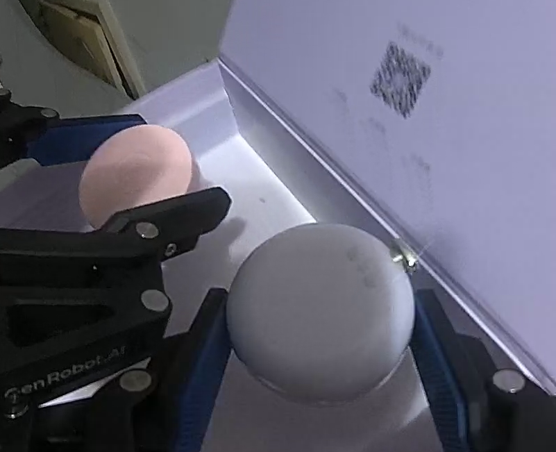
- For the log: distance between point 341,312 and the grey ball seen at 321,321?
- Approximately 0.5 centimetres.
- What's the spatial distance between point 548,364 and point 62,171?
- Approximately 23.0 centimetres.
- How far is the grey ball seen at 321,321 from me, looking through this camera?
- Approximately 10.0 centimetres.
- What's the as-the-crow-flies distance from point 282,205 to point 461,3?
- Approximately 14.1 centimetres.
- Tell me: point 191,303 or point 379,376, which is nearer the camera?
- Point 379,376.
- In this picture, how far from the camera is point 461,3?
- Approximately 10.4 centimetres.
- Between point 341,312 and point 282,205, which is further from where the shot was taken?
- Point 282,205.
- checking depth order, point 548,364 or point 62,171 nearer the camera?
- Point 548,364.
